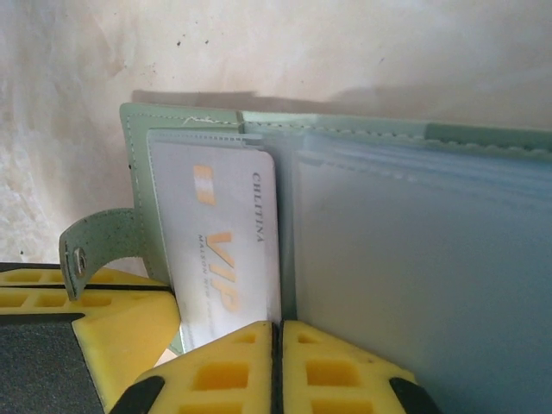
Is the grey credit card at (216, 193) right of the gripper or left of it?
Left, no doubt.
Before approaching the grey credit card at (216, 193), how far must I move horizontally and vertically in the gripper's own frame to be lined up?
Shift 0.7in to the left and 1.4in up.
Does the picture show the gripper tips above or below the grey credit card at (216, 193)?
In the picture, the gripper tips are below the grey credit card at (216, 193).
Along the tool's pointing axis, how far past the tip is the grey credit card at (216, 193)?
0.7in in the pointing direction.
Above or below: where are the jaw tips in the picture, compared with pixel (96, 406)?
The jaw tips appear above pixel (96, 406) in the picture.
